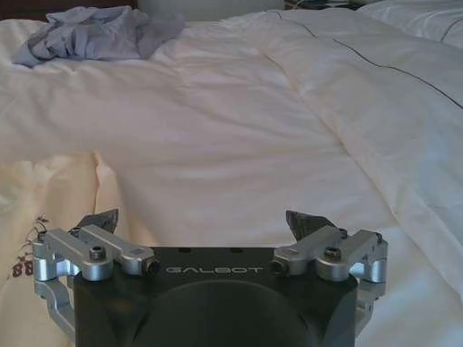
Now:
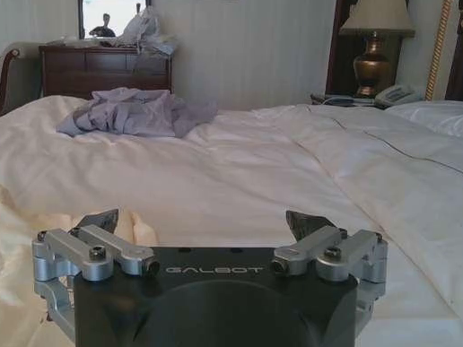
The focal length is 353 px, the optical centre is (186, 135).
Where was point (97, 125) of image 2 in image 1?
[56, 53]
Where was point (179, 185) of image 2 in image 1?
[145, 113]
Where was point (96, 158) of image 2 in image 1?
[57, 91]
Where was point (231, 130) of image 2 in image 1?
[198, 45]
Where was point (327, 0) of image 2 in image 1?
out of view
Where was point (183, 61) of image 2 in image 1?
out of view
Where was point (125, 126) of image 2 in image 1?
[86, 51]
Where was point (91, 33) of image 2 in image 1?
out of view
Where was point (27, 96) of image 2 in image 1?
out of view
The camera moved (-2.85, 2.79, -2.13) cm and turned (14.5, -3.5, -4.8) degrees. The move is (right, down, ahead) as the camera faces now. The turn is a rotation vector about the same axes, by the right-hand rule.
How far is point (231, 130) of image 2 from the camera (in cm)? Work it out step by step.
In image 1: (198, 45)
Lens distortion: small
Without the rotation = (198, 45) rotated by (-14.5, 3.5, 4.8) degrees = (223, 138)
Disparity in x = 223 − 231 = -8 px, too small to triangulate
Estimated depth ≈ 124.1 cm
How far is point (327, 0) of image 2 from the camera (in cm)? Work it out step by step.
In image 1: out of view, so can't triangulate
Estimated depth ≈ 333.5 cm
